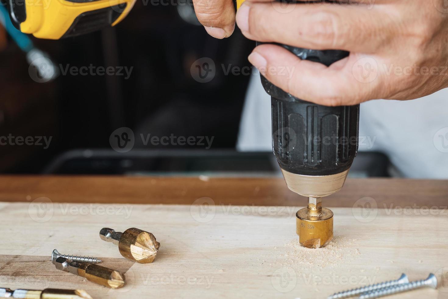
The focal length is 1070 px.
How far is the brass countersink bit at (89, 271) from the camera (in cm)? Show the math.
Edges: (54, 262), (124, 283)
True size ≈ 3.7 cm
Size in pixels = √((124 − 54)² + (283 − 262)²) = 73 px
Depth = focal length × true size / size in pixels = 1070 × 3.7 / 73 = 54.2 cm
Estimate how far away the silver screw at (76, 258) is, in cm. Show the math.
Edges: (51, 260), (102, 260)
True size ≈ 2.7 cm
Size in pixels = 102 − 51 = 51 px
Depth = focal length × true size / size in pixels = 1070 × 2.7 / 51 = 56.6 cm
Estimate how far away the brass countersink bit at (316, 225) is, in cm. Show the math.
Edges: (314, 198), (314, 248)
True size ≈ 2.6 cm
Size in pixels = 248 − 198 = 50 px
Depth = focal length × true size / size in pixels = 1070 × 2.6 / 50 = 55.6 cm
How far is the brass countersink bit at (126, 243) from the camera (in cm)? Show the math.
Edges: (99, 233), (157, 251)
True size ≈ 3.2 cm
Size in pixels = √((157 − 99)² + (251 − 233)²) = 61 px
Depth = focal length × true size / size in pixels = 1070 × 3.2 / 61 = 56.1 cm
